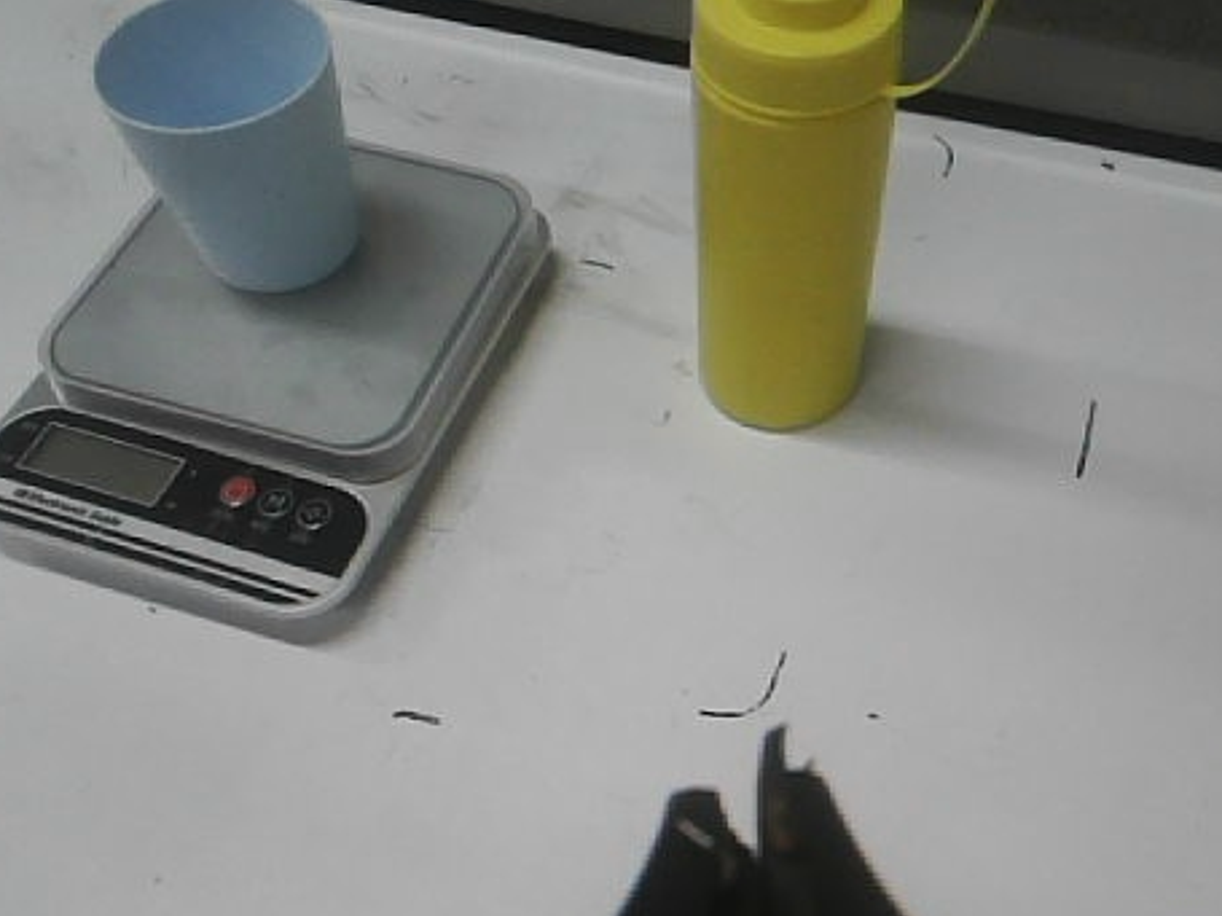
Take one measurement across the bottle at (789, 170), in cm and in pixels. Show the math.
True size ≈ 5.8 cm
Opposite edges: (697, 165), (885, 176)
Apparent size = √((885 − 697)² + (176 − 165)²) = 188 px
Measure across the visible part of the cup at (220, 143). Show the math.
True size ≈ 6.4 cm
Opposite edges: (138, 158), (342, 123)
Apparent size = √((342 − 138)² + (158 − 123)²) = 207 px
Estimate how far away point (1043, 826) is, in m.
0.410
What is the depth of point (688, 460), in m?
0.488
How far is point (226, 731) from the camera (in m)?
0.423
